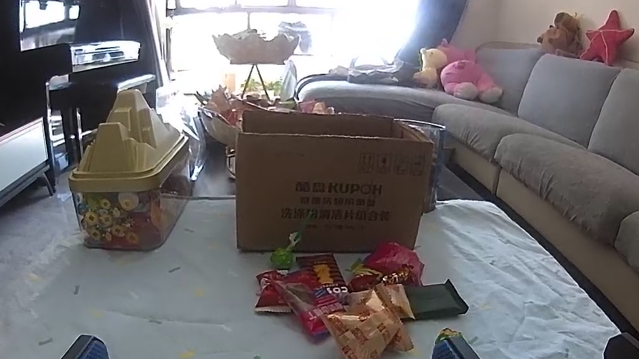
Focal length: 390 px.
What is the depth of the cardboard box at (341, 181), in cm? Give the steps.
Real size ≈ 23.1 cm
Opposite edges: (236, 180), (428, 183)
Size in the image = sqrt((428 - 236)^2 + (183 - 180)^2) = 192 px
Depth = focal length * real size / size in the image = 390 * 23.1 / 192 = 46.9 cm
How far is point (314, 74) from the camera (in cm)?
251.0
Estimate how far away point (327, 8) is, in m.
3.854
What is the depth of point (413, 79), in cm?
237.9
